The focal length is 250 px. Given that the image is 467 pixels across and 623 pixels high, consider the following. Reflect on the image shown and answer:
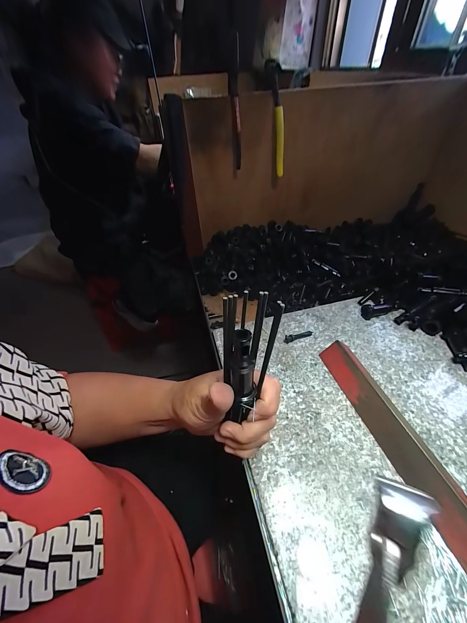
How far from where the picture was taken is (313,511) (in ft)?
0.798

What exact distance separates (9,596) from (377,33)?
1.655 metres

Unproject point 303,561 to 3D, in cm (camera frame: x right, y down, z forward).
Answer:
(6.3, 22.7, 21.7)

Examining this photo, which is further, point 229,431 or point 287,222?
point 287,222

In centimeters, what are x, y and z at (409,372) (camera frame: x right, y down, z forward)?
(24.9, 8.8, 35.5)

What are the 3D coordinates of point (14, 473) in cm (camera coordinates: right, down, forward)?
(-15.1, 11.3, 17.0)

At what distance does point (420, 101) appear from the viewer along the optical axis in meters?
0.534

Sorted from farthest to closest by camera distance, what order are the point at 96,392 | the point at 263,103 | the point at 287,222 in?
the point at 287,222, the point at 263,103, the point at 96,392

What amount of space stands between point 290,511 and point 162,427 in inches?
6.20

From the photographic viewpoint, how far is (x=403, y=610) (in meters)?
0.193

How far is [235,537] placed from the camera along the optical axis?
0.464m

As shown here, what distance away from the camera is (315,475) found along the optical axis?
10.47 inches

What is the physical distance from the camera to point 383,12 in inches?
39.46

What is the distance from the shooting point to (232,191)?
55.4 cm

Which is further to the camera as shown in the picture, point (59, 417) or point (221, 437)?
point (59, 417)

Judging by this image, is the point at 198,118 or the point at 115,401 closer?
the point at 115,401

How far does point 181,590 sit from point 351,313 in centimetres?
44.4

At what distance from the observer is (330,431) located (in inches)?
11.75

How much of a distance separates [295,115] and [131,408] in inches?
22.12

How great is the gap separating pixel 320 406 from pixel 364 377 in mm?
67

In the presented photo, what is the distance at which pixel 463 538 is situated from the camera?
215 millimetres

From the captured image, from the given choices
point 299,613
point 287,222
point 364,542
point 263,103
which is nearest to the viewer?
point 299,613

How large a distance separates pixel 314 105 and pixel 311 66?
1.074m
